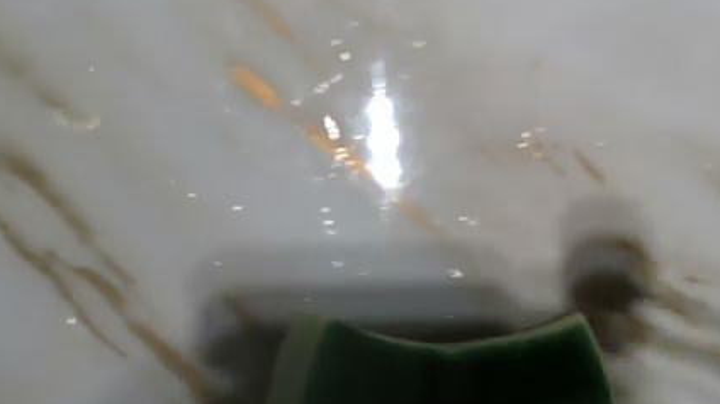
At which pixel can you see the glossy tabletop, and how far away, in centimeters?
[114, 138], 23.6 centimeters

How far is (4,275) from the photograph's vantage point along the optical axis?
23.3 cm

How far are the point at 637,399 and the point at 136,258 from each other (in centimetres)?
16.4

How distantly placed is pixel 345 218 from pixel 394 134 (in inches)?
1.19

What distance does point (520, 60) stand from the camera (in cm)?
24.5

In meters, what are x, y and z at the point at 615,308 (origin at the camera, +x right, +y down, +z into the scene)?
(0.081, 0.034, 0.246)

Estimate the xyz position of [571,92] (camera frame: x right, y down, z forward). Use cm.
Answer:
(6.6, -3.4, 24.6)

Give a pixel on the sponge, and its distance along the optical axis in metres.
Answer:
(435, 381), 0.180 metres

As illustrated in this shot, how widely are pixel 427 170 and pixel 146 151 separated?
8.7 centimetres

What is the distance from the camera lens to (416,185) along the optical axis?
0.796ft

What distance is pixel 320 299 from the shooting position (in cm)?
24.0

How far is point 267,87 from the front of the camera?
9.43 inches

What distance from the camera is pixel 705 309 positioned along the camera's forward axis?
24.8cm

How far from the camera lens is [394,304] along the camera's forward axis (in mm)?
242

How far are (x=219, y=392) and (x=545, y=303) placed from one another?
0.107 meters

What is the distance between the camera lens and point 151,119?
23.7 cm
